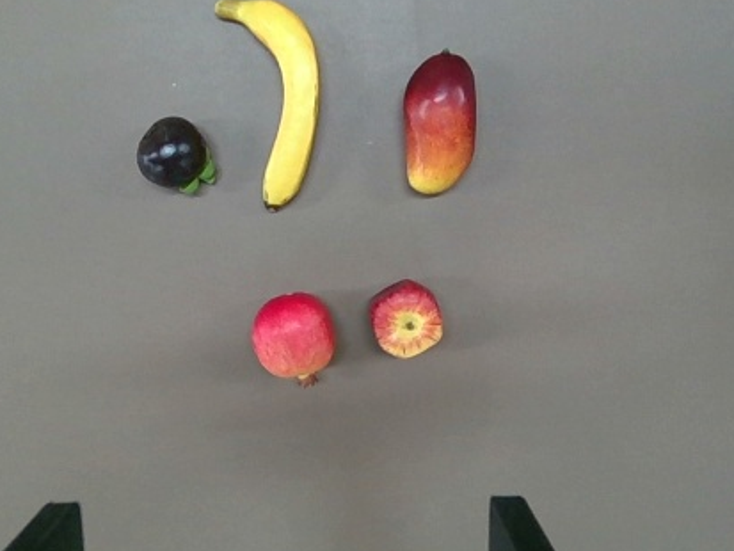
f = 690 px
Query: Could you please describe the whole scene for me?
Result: Five pieces of fruit, possibly artificial, are spread out on a plain grey surface. A dark purple round one with green leaves, a banana and a red and yellow mango-like one are towards the top, with two reddish ones below them. Two dark gripper fingertips show at the bottom edge of the photo.
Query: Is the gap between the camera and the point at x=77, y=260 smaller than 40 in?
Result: yes
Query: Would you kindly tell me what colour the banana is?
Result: The banana is yellow.
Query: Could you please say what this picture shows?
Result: It shows a banana and four other fruit-like items lying on a grey surface, with the tips of a dark gripper at the bottom edge.
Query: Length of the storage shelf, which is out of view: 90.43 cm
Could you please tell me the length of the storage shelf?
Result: It is 90.43 cm.
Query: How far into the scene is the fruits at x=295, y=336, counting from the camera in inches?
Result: 23.8
